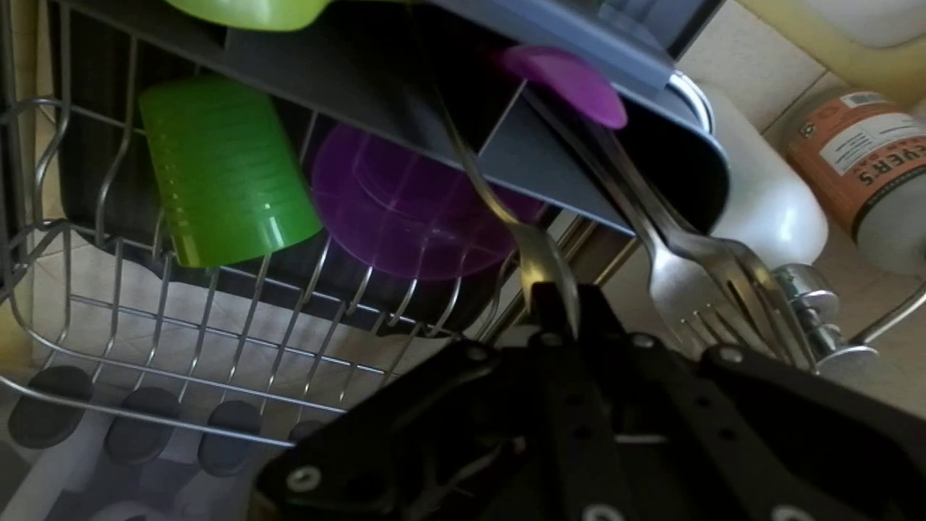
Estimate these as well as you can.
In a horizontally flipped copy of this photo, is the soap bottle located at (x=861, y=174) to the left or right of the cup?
Left

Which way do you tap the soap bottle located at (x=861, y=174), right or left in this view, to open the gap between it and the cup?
Right

